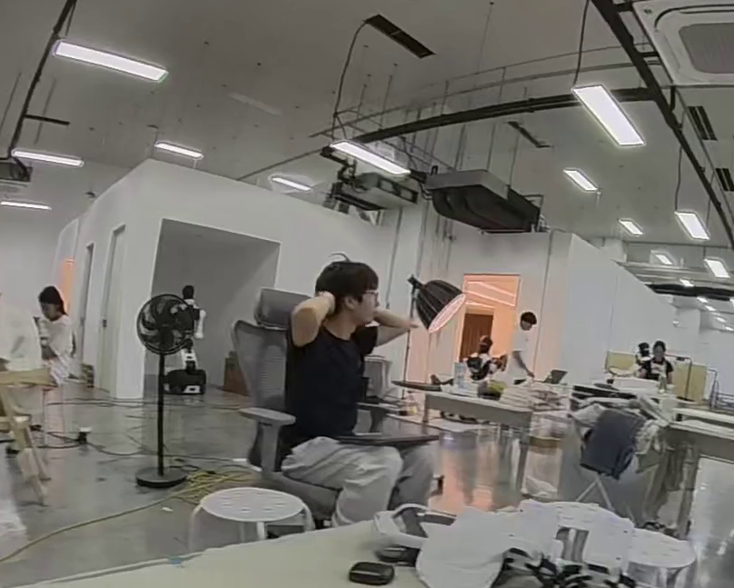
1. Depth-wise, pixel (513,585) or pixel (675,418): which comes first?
pixel (513,585)
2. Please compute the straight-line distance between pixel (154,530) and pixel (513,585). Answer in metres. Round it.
1.9 metres
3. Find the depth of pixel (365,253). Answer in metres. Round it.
8.6 metres
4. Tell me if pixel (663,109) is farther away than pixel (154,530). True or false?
true
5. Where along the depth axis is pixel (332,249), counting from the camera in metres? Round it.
8.4 metres
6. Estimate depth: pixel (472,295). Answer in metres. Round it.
8.0 metres
